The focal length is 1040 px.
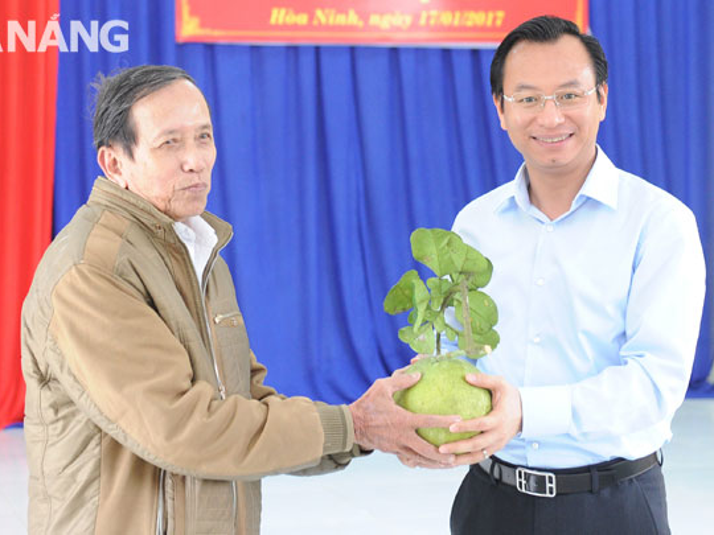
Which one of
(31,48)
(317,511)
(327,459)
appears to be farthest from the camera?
(31,48)

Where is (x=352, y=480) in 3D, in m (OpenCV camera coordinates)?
(-0.02, 0.87, 4.24)

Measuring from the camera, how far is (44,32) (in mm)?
5103

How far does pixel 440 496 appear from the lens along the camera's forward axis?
3.98 meters

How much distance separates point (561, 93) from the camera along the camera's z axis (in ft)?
5.44

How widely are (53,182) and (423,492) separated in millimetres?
2494

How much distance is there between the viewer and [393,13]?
220 inches

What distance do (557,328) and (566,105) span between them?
36 cm

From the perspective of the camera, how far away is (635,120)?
5.92 metres

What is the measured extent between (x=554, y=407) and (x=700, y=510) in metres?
2.49

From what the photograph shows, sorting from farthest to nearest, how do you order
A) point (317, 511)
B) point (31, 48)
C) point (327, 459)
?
point (31, 48) → point (317, 511) → point (327, 459)

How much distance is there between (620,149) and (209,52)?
237 cm

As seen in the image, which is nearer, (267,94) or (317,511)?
(317,511)

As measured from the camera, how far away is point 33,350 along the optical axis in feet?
4.96

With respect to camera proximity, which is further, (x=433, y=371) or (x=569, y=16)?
(x=569, y=16)

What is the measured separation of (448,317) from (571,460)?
0.98ft

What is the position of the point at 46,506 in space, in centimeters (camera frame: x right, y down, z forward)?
(-45, 35, 151)

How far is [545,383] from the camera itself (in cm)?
166

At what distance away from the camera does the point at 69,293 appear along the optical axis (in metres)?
1.44

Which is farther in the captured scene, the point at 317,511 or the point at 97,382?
the point at 317,511

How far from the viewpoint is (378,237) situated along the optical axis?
5.71 m

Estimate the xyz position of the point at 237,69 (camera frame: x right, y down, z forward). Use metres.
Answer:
(-0.63, -1.04, 5.48)

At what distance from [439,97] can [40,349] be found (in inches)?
176
